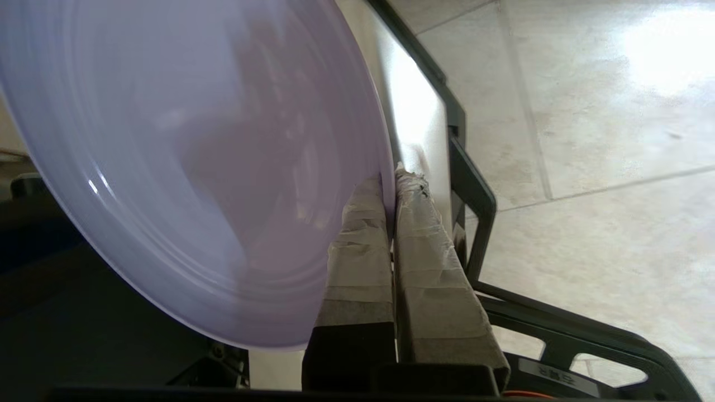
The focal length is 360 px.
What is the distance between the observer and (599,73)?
53.3 centimetres

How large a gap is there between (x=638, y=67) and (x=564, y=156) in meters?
0.158

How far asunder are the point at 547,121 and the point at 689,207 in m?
0.237

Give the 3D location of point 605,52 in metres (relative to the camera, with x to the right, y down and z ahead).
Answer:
(0.356, -0.221, 0.517)

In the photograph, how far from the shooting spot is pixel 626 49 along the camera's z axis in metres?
0.501

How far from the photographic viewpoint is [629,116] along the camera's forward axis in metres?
0.532

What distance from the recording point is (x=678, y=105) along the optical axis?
0.492 meters

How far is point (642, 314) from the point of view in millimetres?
610

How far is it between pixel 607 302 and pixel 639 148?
27.9 centimetres

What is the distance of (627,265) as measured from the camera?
607mm

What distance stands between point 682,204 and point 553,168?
181mm

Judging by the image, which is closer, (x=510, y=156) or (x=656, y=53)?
(x=656, y=53)

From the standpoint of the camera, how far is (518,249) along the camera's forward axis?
69.4 cm

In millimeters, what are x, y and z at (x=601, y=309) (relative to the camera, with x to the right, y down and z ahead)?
(439, 191, 649)

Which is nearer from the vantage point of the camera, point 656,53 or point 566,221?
point 656,53

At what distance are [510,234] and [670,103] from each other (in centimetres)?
31.4

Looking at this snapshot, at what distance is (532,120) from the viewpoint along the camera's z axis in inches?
23.71

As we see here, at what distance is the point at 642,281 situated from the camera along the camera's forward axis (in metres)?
0.594

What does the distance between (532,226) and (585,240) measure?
3.52 inches

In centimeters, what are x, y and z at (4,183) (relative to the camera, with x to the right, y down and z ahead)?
(-33.5, -1.9, 33.2)
